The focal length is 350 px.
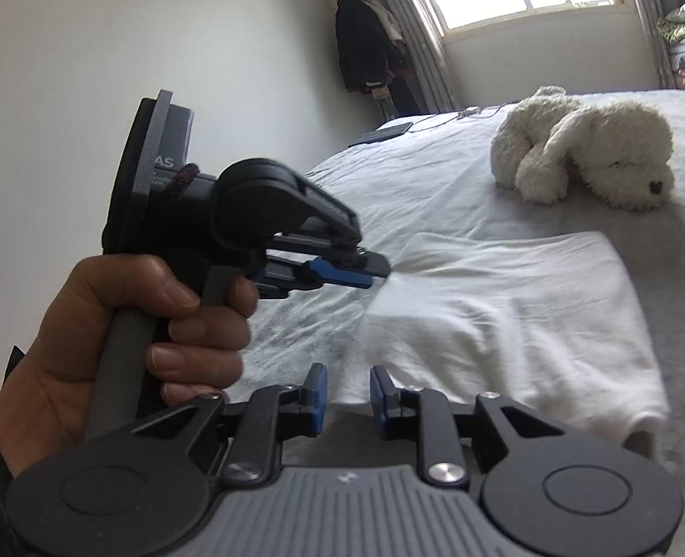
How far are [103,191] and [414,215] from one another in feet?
4.34

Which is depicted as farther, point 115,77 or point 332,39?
point 332,39

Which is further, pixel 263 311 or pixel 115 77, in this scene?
pixel 115 77

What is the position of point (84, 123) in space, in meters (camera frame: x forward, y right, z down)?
(1.044, -1.078, -0.657)

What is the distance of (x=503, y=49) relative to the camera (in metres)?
1.76

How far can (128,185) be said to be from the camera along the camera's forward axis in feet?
0.40

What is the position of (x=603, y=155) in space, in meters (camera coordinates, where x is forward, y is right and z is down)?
(0.261, 0.262, -0.126)

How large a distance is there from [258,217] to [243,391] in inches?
6.33

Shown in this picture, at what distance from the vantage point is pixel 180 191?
0.449 ft

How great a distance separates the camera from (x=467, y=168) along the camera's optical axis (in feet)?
1.79

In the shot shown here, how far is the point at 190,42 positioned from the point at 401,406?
6.320 ft

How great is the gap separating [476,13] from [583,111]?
239.1 centimetres

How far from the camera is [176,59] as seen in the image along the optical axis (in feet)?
4.28

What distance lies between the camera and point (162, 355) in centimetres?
12.5

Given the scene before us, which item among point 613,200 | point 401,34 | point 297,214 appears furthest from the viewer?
point 401,34

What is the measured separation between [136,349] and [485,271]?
0.23 m

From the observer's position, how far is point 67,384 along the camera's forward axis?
0.11 metres

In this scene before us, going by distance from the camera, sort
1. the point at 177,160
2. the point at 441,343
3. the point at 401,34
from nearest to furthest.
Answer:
the point at 177,160, the point at 441,343, the point at 401,34

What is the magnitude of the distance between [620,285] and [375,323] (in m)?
0.17

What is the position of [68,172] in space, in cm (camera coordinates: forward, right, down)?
(102.9, -110.3, -43.7)

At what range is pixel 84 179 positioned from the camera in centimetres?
108.6

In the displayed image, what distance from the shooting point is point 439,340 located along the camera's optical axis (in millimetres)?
192
